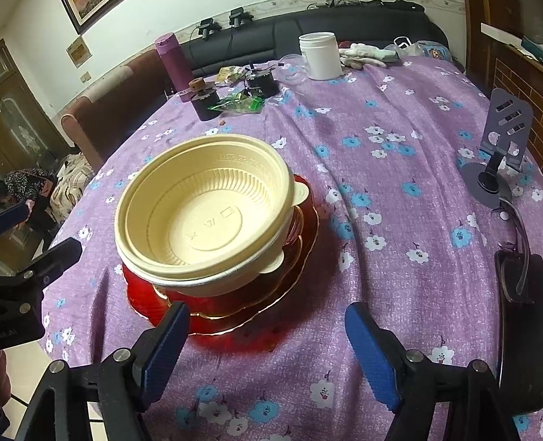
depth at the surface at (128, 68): 1.28 m
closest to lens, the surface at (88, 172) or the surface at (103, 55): the surface at (88, 172)
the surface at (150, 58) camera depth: 1.44 m
